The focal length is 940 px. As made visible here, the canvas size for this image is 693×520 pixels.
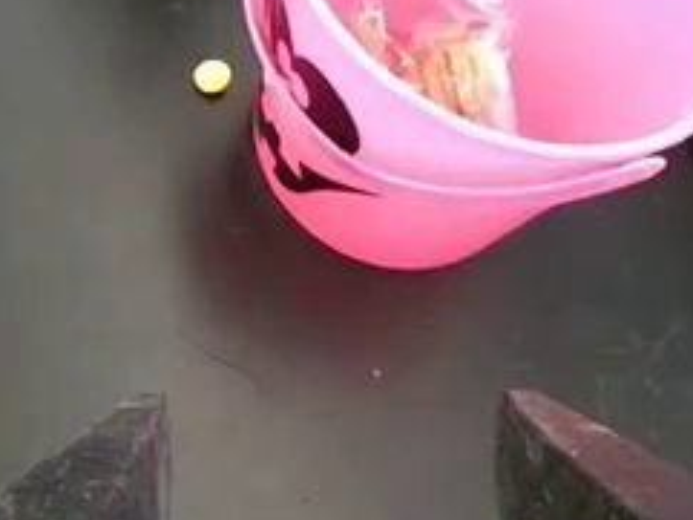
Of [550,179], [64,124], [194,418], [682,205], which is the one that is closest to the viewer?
[550,179]

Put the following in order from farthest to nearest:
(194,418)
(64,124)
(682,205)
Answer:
1. (682,205)
2. (64,124)
3. (194,418)

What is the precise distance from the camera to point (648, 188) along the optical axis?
403 millimetres

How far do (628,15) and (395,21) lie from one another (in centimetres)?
8.2

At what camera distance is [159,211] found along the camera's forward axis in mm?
334

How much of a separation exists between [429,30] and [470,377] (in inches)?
5.00

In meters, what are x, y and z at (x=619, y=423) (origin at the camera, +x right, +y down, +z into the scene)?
(0.099, 0.060, 0.353)

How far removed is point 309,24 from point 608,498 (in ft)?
0.622

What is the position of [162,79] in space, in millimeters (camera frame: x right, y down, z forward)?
(-72, -70, 357)

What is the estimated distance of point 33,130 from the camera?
1.092 feet

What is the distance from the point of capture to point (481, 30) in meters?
0.339

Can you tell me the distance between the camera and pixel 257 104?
351mm

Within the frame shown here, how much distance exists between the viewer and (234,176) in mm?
349

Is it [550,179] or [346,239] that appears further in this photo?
[346,239]

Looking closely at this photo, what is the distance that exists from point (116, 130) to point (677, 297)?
8.98 inches

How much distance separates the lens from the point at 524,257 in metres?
0.371

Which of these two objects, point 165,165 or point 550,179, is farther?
point 165,165

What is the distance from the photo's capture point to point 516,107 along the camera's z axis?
36.6 centimetres

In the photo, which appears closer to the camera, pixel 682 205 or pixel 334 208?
pixel 334 208

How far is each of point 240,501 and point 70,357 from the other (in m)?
0.073

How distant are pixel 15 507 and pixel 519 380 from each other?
29.1cm

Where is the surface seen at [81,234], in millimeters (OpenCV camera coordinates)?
(-93, -9, 322)

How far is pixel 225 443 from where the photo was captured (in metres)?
0.306
